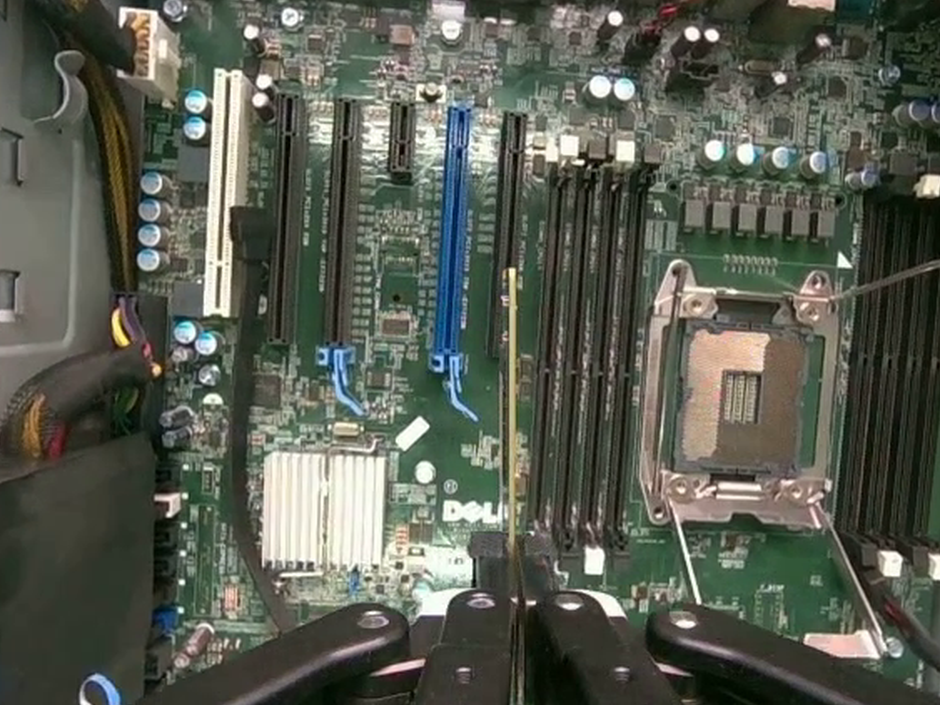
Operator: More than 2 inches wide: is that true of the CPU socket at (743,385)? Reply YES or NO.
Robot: YES.
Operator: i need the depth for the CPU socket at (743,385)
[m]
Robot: 0.256 meters.
